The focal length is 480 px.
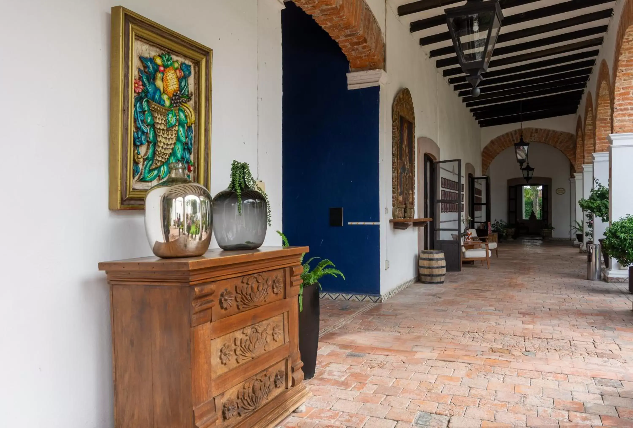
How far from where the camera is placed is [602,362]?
3508mm

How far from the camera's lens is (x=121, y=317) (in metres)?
2.07

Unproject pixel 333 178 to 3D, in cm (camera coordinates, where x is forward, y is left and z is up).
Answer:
(616, -22, 45)

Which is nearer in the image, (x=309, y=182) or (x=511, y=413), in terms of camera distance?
(x=511, y=413)

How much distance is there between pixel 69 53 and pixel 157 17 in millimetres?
601

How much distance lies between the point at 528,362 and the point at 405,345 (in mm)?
939

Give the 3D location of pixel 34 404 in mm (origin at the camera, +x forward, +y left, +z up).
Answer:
(1910, 1116, -755)

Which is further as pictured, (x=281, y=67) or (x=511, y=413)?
(x=281, y=67)

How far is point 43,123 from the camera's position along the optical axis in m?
1.95

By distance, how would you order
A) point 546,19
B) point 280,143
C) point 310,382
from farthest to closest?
1. point 546,19
2. point 280,143
3. point 310,382

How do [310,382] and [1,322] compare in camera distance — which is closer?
[1,322]

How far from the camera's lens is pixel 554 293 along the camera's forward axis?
21.0 feet

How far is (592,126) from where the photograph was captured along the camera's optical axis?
10766 millimetres

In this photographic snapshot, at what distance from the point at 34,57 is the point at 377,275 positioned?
4635 mm

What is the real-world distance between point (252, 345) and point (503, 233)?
17074 millimetres

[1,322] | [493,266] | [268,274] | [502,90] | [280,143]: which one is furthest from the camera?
[502,90]

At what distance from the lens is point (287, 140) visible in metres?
6.41

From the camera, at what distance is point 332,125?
20.2 ft

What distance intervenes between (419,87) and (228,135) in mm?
5437

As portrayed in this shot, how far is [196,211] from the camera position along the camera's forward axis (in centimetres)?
212

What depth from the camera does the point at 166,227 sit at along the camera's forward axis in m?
2.06

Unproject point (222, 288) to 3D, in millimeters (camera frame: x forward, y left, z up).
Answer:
(2094, 406, -323)

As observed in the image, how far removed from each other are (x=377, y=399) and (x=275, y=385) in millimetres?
726
